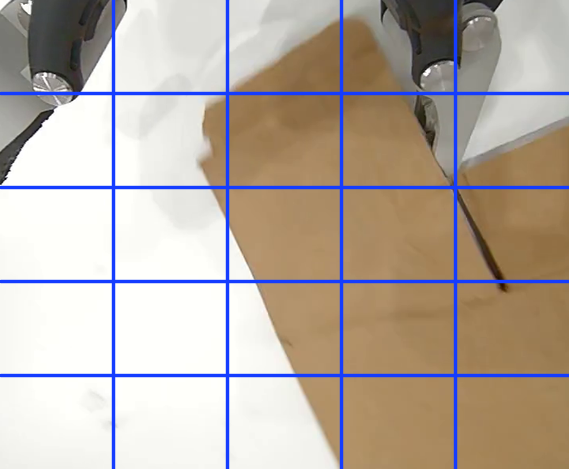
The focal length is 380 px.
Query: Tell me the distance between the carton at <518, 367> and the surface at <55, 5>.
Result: 0.169 m
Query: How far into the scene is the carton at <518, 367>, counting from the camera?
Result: 0.145 m
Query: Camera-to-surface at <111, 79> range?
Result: 0.161 m
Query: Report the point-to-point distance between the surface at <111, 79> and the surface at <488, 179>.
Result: 0.153 m
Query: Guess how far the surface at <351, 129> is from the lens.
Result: 0.136 m
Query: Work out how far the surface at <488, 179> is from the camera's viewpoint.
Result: 0.132 m
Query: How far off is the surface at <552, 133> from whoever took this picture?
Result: 0.126 m
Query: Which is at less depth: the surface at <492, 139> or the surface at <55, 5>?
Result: the surface at <55, 5>
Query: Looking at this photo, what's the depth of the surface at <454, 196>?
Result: 0.133 m
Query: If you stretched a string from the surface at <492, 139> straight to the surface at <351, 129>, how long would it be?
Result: 0.044 m
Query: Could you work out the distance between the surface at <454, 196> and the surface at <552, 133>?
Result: 0.032 m
